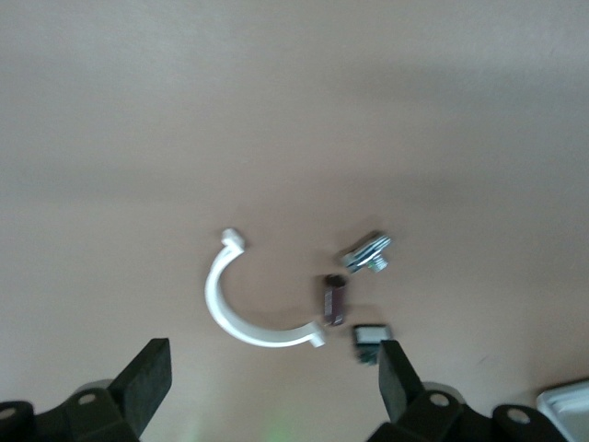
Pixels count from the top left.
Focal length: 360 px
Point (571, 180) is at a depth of 0.40 metres.
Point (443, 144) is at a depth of 0.38 metres.
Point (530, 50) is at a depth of 0.34 metres.
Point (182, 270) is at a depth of 0.45 metres.
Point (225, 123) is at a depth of 0.37 metres.
